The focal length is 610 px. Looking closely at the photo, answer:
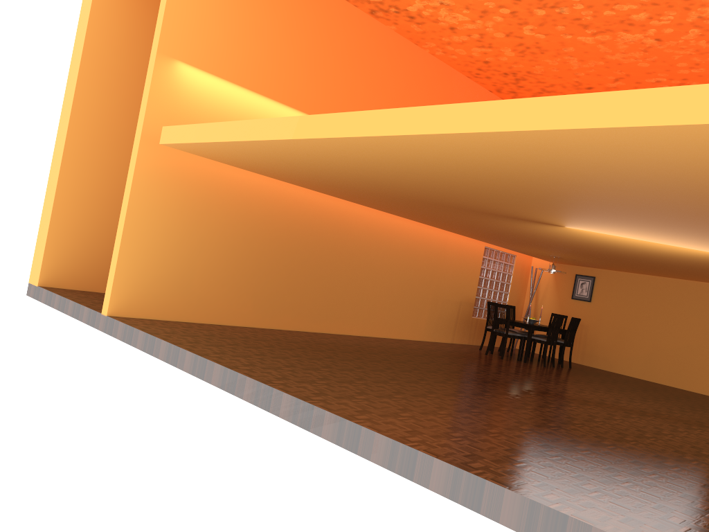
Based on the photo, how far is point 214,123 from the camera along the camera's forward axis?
5.12m

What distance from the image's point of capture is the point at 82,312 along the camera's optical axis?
254 inches

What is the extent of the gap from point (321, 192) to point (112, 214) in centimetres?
287

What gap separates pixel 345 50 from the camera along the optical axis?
7783 mm

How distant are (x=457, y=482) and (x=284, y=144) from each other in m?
2.73

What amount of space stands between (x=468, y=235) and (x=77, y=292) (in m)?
5.37

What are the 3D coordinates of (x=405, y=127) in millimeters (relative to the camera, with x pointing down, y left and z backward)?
(-815, -300, -3624)

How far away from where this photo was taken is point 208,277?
679 cm

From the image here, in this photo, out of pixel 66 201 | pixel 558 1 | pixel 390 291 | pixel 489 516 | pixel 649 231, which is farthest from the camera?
pixel 390 291

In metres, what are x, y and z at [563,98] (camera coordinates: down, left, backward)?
(-0.80, -1.00, -2.94)

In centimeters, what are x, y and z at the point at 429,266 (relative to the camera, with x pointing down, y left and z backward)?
(1, -117, -954)

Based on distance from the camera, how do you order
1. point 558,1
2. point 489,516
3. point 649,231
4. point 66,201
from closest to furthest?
point 489,516 → point 649,231 → point 558,1 → point 66,201

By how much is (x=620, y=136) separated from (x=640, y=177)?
2.77 ft

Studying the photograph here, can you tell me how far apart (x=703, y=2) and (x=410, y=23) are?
3364 mm

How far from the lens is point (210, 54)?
6483 mm

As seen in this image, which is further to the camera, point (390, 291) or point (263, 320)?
point (390, 291)

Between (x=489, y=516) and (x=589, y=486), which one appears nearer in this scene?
(x=489, y=516)

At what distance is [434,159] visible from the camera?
416cm

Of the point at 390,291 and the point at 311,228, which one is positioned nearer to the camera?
the point at 311,228

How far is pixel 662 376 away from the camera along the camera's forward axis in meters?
9.86

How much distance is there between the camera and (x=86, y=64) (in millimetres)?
7545

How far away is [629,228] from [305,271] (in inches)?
151

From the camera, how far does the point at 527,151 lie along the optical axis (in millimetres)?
3465
